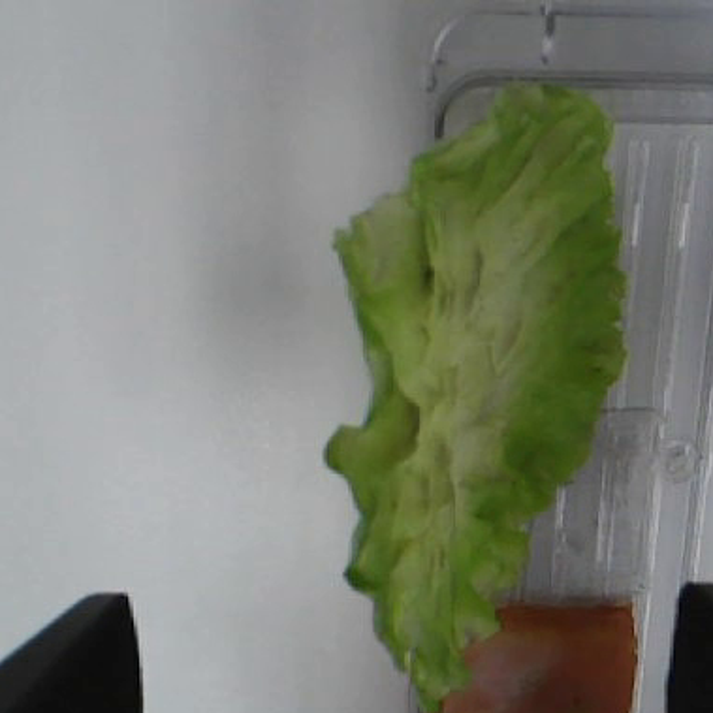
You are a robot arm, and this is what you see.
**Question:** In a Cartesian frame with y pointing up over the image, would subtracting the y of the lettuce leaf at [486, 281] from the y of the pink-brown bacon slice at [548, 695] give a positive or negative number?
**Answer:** Negative

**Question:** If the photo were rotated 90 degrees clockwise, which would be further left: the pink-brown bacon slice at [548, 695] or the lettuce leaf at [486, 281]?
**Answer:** The pink-brown bacon slice

